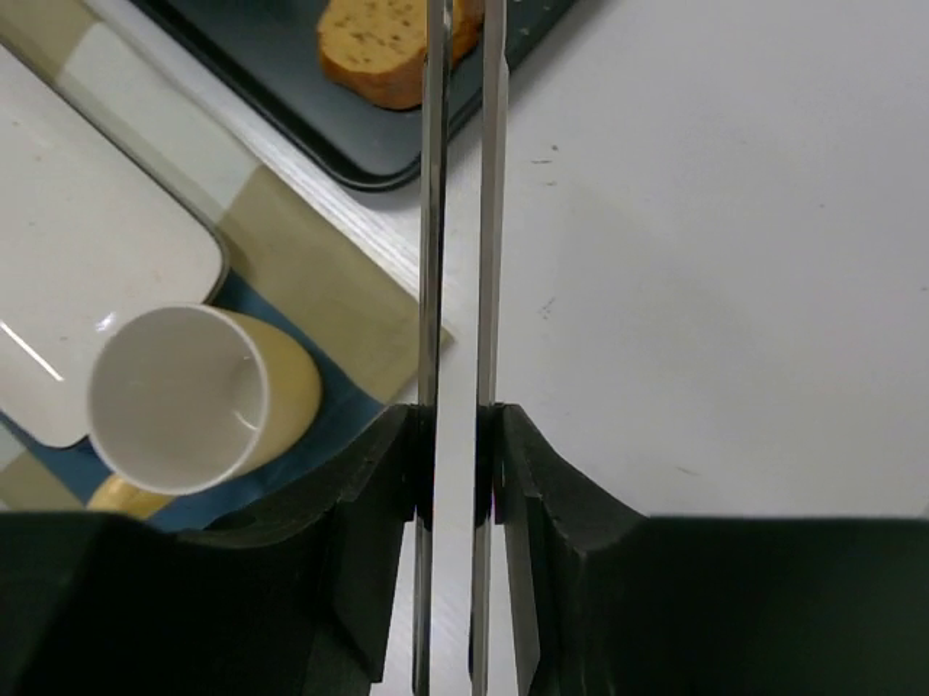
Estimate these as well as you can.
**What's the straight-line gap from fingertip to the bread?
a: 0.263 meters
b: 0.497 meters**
a

